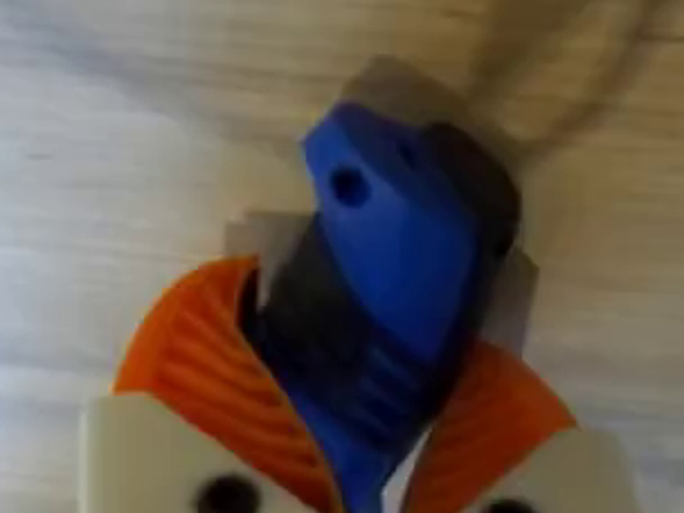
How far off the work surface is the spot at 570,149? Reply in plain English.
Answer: It's 0.0 cm up.
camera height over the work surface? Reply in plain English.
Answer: It's 16.2 cm up.
